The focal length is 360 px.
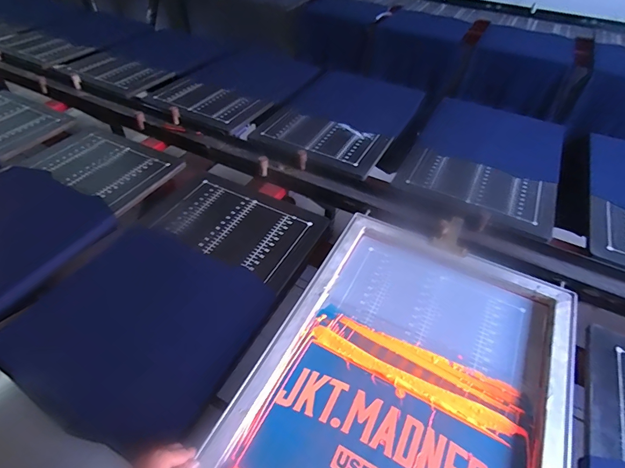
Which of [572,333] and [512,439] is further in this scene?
[572,333]

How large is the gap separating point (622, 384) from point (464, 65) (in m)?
1.57

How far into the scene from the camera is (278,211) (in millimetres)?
880

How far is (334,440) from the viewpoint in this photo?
54.5cm

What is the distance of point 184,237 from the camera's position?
31.17 inches

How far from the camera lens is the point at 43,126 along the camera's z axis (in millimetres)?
1086

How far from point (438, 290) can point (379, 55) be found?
1.58 metres

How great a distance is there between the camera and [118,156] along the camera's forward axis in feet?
3.24

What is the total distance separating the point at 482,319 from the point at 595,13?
1.95 m

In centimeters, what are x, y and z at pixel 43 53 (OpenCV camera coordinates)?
(-112.3, -75.2, 146.4)

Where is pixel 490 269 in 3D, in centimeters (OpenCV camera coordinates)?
(36.6, 7.2, 74.7)

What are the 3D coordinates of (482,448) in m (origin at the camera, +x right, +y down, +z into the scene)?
(0.253, 0.322, 0.543)

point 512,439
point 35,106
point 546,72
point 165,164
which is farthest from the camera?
point 546,72

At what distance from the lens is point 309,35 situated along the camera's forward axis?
197.6 centimetres

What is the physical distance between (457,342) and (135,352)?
0.62 meters

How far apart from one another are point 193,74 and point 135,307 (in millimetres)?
1002

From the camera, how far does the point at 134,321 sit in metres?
0.71

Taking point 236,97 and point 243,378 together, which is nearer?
point 243,378

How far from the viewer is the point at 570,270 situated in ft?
2.51

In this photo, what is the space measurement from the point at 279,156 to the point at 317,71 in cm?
60.1

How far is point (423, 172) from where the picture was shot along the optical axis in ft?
3.29

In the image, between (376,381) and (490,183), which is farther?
(490,183)

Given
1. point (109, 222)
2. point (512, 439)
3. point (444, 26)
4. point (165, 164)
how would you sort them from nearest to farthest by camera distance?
point (512, 439) → point (109, 222) → point (165, 164) → point (444, 26)
